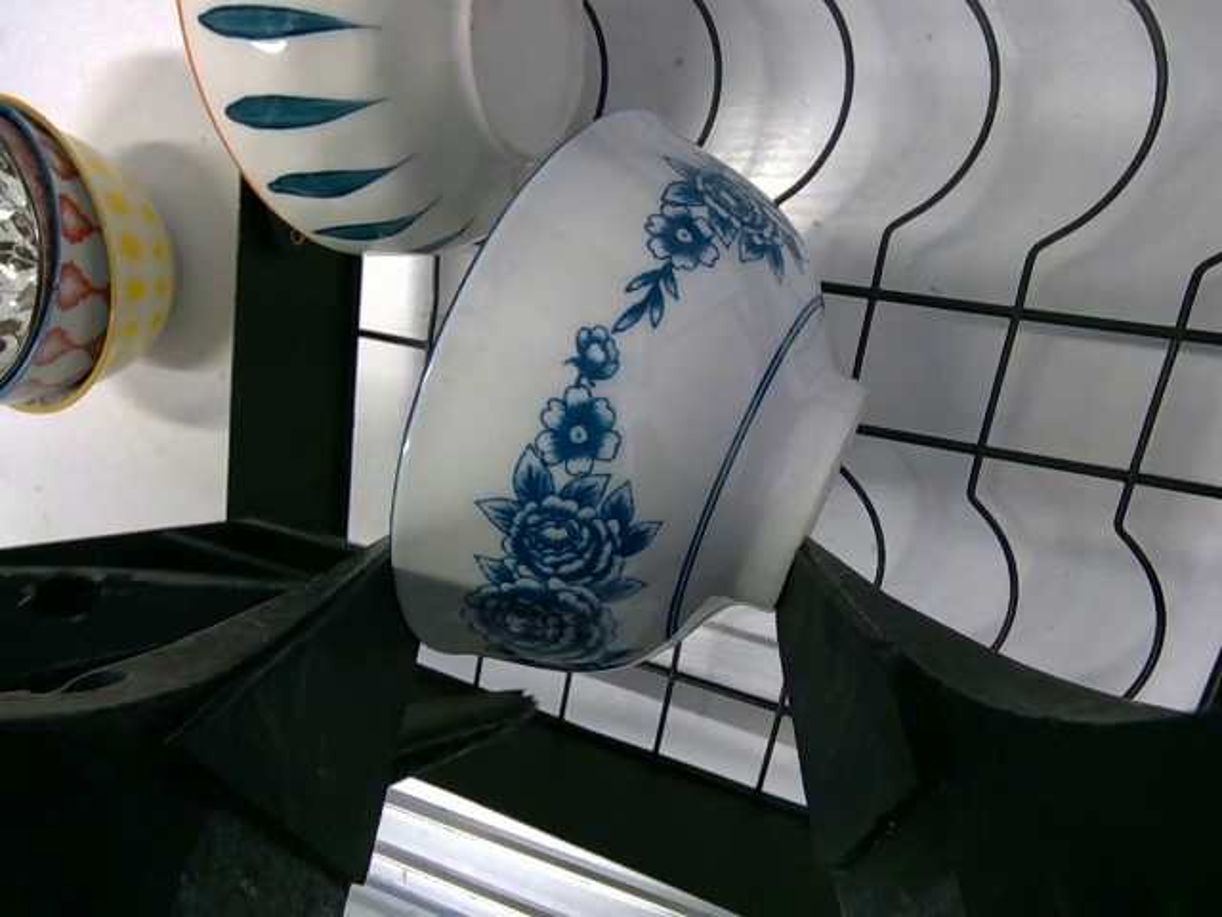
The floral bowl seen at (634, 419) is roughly 6.5 cm across.
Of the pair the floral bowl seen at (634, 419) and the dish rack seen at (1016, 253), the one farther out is the dish rack.
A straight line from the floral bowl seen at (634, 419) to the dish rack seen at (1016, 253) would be 14.1 cm long.
